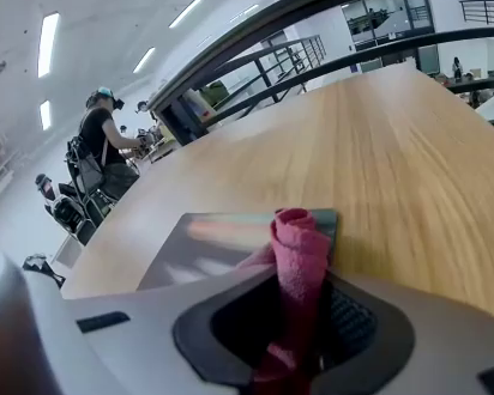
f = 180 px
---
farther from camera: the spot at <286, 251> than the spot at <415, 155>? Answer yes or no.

no

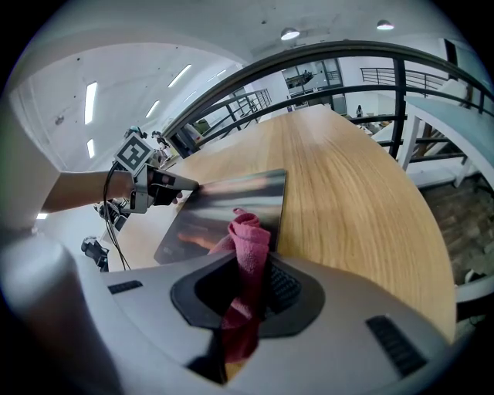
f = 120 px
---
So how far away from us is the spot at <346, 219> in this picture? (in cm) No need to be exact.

9 cm

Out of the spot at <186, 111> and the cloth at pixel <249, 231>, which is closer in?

the cloth at pixel <249, 231>

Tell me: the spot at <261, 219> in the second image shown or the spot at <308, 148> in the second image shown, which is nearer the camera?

the spot at <261, 219> in the second image shown

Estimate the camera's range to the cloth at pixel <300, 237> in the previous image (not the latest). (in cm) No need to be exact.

9 cm

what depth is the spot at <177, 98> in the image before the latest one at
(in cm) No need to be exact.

75 cm

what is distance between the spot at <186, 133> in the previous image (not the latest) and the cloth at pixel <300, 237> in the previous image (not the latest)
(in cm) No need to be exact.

98 cm

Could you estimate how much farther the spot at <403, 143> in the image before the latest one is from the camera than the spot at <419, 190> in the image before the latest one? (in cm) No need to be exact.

3 cm

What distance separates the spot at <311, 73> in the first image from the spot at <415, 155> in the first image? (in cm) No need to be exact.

50 cm

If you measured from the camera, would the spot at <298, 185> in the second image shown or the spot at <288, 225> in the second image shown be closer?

the spot at <288, 225> in the second image shown

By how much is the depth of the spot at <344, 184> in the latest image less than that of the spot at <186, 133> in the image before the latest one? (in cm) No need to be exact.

81 cm

